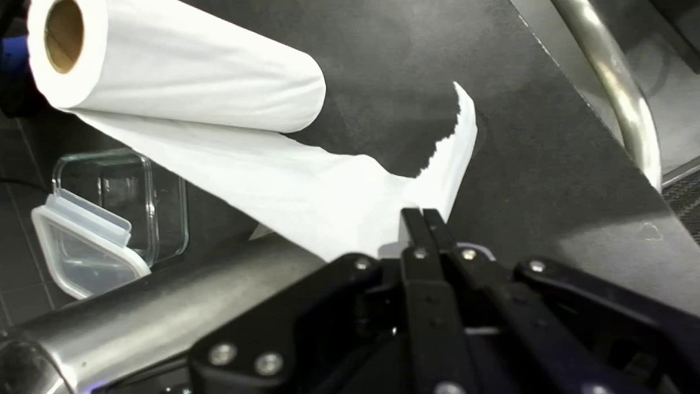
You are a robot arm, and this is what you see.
**what is distance of the white paper towel roll at pixel (x=200, y=65) to the camera
(in centimetres)**
about 24.1 cm

**what is distance of the spot at (x=616, y=57) to the camera
(in centimetres)**
about 34.7 cm

**what is distance of the spot at (x=486, y=20) to the camera
(in centimetres)**
about 31.3 cm

**what is distance of the spot at (x=676, y=103) to the camera
(in centimetres)**
about 96.7 cm

